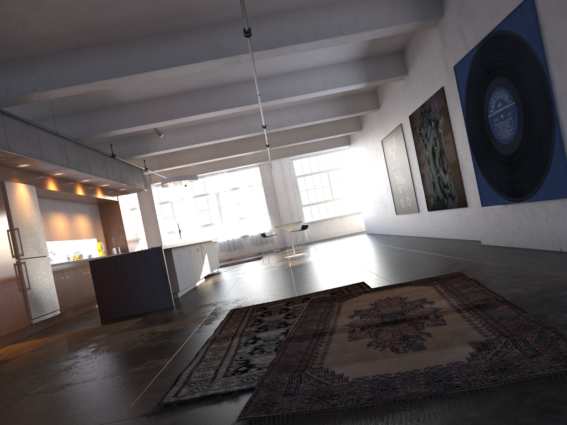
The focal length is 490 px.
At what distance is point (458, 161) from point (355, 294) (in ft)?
14.0

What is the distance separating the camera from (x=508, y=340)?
8.52ft

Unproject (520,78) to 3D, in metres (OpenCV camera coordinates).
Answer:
(2.43, -1.62, 5.51)

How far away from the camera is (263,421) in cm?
224

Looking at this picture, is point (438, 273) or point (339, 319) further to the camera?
point (438, 273)

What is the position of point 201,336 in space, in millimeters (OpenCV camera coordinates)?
(-979, 1085, 4683)

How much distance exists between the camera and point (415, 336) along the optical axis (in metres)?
3.07

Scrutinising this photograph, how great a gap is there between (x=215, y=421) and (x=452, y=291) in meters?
2.59

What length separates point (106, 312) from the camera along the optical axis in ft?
24.9

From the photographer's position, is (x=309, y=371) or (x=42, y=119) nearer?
(x=309, y=371)

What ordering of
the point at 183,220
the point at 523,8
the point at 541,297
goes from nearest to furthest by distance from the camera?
the point at 541,297
the point at 523,8
the point at 183,220

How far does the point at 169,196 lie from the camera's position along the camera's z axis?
2136 cm

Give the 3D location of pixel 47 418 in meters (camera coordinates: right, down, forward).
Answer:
(-1.58, 1.21, 3.03)

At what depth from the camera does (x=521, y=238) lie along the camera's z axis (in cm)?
627

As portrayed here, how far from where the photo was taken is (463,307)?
3571mm

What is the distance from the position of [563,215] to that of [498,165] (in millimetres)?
1424

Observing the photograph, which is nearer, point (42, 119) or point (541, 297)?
point (541, 297)

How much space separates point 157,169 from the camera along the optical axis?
15.7 meters

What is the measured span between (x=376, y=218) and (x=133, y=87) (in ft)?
31.9

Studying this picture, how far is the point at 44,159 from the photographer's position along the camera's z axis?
26.7 feet

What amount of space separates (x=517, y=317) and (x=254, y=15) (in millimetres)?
5796

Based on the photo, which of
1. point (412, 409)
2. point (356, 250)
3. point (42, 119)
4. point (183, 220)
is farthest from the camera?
point (183, 220)

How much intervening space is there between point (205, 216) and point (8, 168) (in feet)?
44.4
